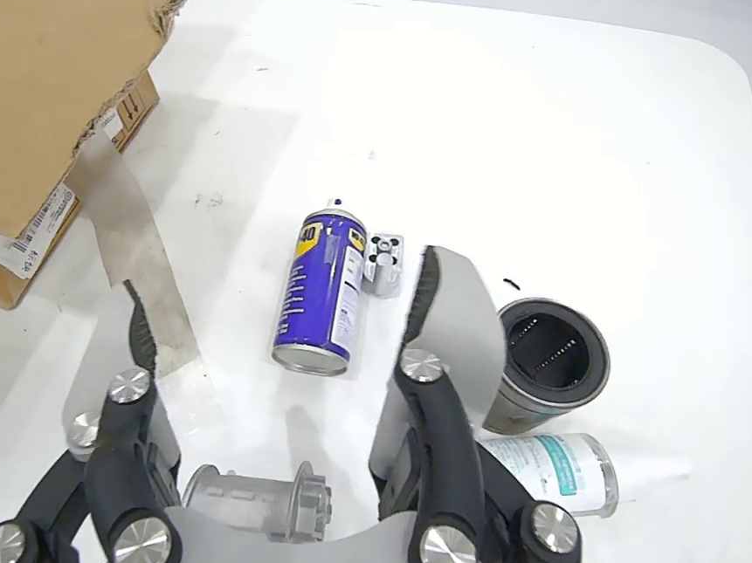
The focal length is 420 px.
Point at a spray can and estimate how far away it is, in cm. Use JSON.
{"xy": [320, 293], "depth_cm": 23.1}
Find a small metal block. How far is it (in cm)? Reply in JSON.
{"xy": [385, 264], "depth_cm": 26.8}
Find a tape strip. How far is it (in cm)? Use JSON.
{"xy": [143, 254], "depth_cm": 31.6}
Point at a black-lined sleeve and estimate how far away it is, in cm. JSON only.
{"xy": [548, 362], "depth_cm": 19.8}
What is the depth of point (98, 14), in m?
0.226
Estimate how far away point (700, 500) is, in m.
0.203
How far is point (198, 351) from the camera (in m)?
0.274
